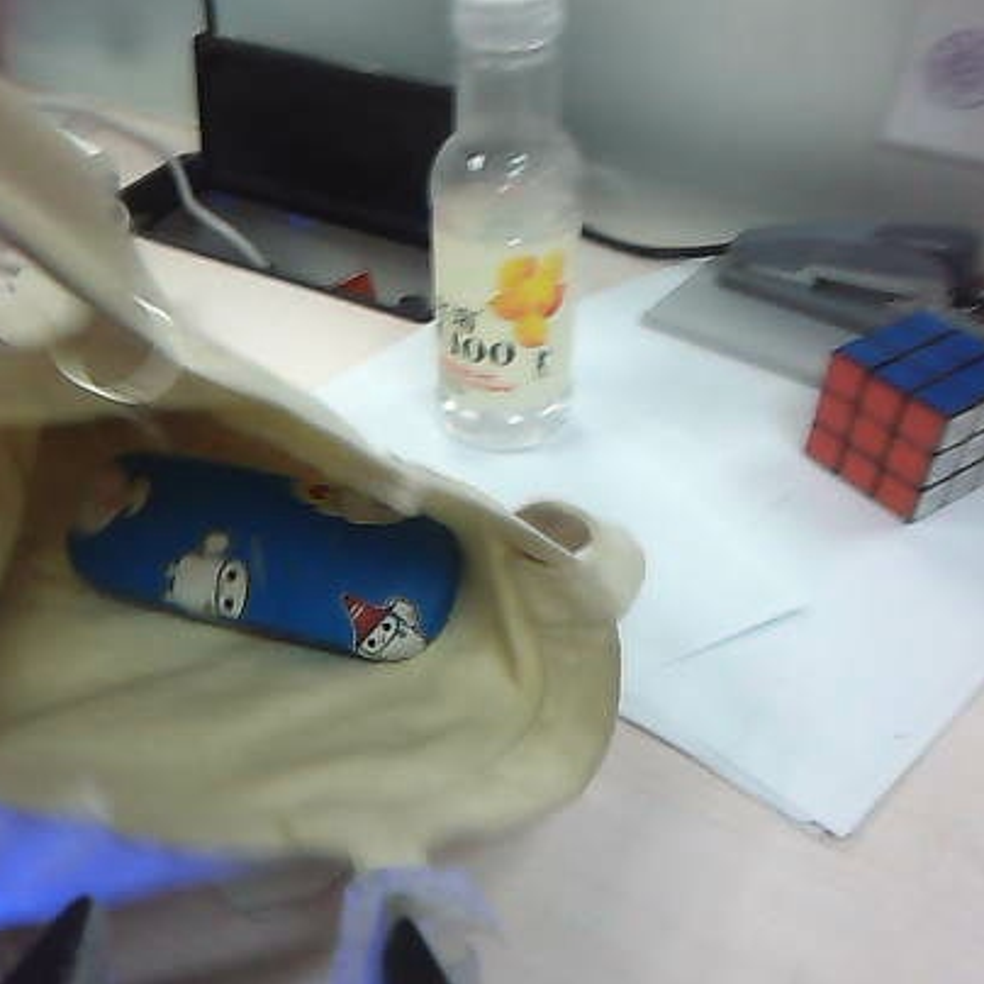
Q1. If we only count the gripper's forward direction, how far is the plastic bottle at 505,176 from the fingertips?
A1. Estimated 38.8 cm.

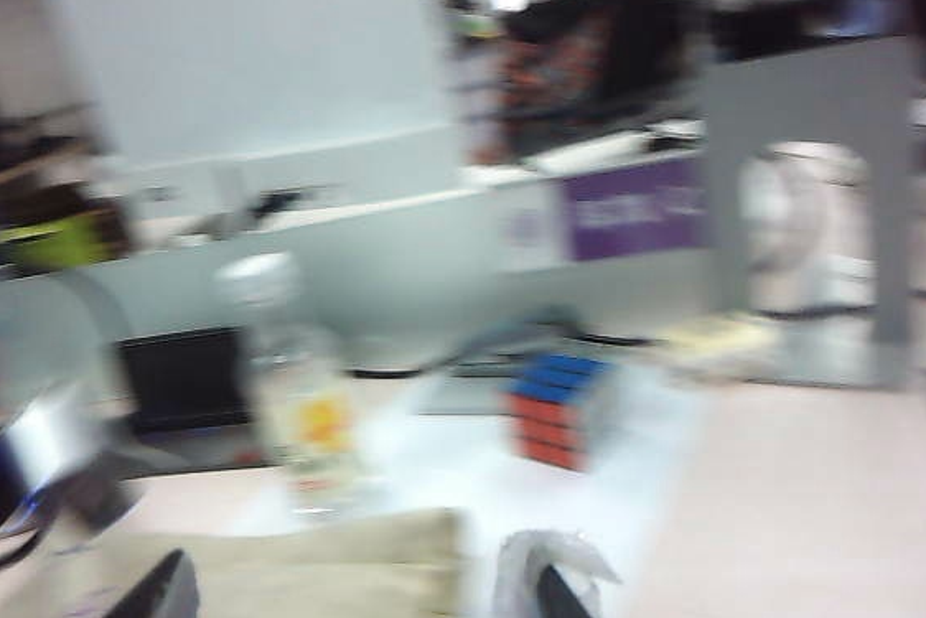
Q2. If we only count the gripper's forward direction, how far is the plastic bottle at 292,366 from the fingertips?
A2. Estimated 34.0 cm.

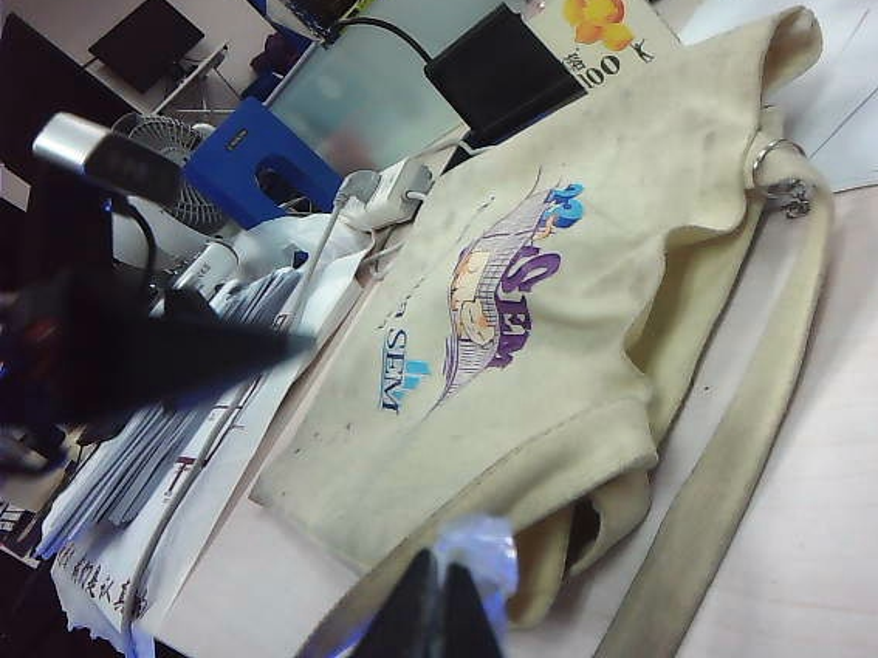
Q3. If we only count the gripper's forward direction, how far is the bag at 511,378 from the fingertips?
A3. Estimated 22.8 cm.

